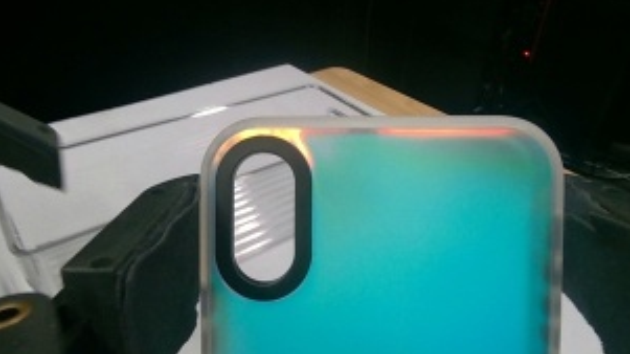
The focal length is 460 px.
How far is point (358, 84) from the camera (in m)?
0.66
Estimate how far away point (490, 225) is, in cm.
8.0
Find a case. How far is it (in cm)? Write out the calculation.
Pixel: (400, 329)
Edge pixels: (201, 270), (559, 270)
Apparent size = 559 - 201 = 358 px
Physical size ~ 6.3 cm
Distance = focal length * physical size / apparent size = 460 * 6.3 / 358 = 8.1 cm
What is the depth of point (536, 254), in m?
0.08
